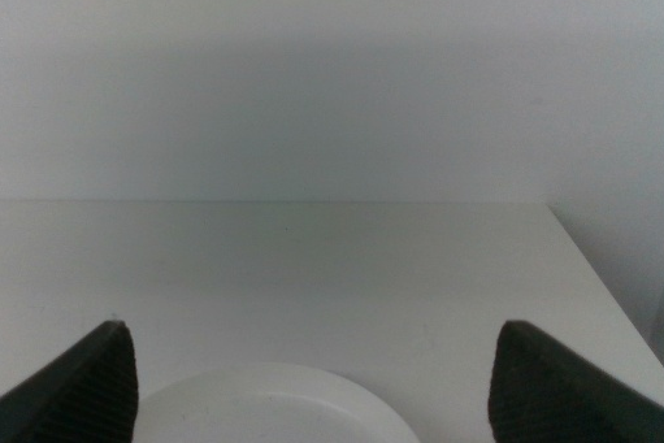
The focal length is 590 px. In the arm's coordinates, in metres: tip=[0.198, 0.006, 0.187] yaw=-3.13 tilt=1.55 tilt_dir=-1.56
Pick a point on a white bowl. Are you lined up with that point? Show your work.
White bowl: pixel (272, 411)
Spot straight below the gripper: below the picture
Gap right in the picture ≈ -0.020 m
Gap up in the picture ≈ 0.194 m
Picture right, in the arm's axes = (cos(yaw), sin(yaw)) = (cos(-3.13), sin(-3.13)) = (-1.000, -0.012)
Picture up, in the arm's axes = (-sin(yaw), cos(yaw)) = (0.012, -1.000)
Move = gap right · picture right + gap up · picture up = -0.020 · (-1.000, -0.012) + 0.194 · (0.012, -1.000) = (0.022, -0.194) m
New position = tip + move = (0.198, 0.006) + (0.022, -0.194) = (0.220, -0.188) m
Length of the move = √(0.022² + (-0.194)²) = 0.195 m
Lined up (within 0.02 m)? 0.195 ≥ 0.02, so no
